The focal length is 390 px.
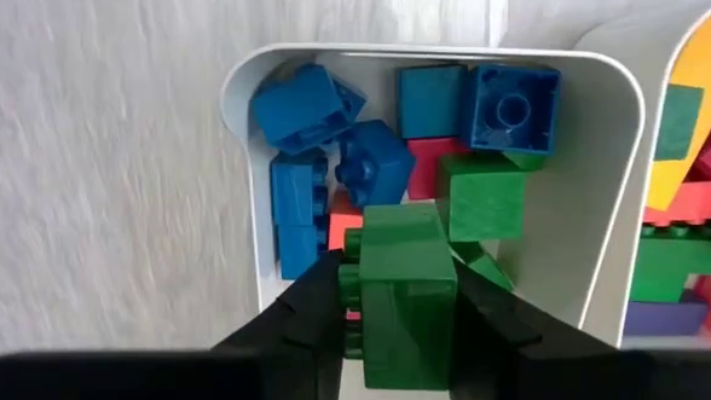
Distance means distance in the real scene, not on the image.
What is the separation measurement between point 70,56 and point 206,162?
87 mm

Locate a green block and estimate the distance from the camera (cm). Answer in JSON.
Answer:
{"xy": [403, 285], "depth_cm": 7.9}

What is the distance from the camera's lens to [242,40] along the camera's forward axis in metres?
0.197

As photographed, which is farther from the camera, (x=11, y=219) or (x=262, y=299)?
(x=11, y=219)

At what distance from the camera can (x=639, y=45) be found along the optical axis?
13.5 centimetres

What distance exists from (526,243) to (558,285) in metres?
0.034

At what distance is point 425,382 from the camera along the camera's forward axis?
0.085 metres

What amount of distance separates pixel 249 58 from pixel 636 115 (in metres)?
0.123

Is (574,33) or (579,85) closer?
(579,85)

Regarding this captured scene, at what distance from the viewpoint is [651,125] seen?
12.5 cm

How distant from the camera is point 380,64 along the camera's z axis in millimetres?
196

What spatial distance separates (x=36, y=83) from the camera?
208mm

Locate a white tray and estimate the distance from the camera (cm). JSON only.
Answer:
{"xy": [243, 93], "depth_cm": 14.0}

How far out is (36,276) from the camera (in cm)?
25.5

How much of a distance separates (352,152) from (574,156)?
0.302 ft

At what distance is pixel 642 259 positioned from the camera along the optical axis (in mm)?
201

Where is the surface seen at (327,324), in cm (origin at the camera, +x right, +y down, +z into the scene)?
(-0.5, 2.2, 6.8)

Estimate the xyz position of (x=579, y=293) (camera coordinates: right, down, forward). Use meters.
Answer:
(0.088, 0.036, 0.154)

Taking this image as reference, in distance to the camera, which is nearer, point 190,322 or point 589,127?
point 589,127
